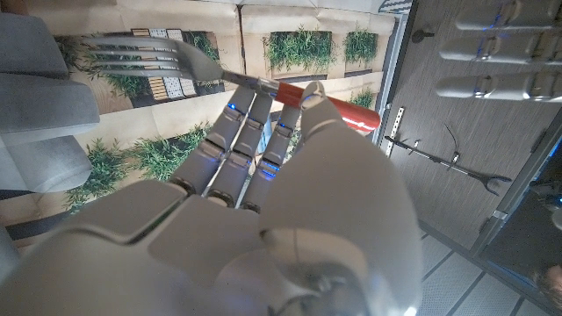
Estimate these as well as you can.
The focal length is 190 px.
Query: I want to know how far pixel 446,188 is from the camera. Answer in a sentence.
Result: I'd estimate 5.4 ft.
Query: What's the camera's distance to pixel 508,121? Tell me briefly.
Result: Close to 4.2 ft.
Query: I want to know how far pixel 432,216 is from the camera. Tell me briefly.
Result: Approximately 5.9 ft.
